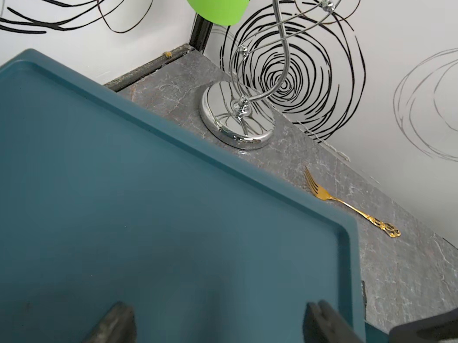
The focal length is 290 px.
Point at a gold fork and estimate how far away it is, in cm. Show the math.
Position in the image: (310, 180)
Endpoints: (306, 178), (393, 237)
Size in pixels = √((393 − 306)² + (237 − 178)²) = 105 px
True size ≈ 17.4 cm
Distance from the camera = focal length × true size ÷ size in pixels = 290 × 17.4 ÷ 105 = 48.1 cm
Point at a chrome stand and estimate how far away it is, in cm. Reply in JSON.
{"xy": [237, 117], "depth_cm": 51.8}
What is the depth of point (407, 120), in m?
0.541
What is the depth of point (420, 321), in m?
0.170
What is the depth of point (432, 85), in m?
0.495
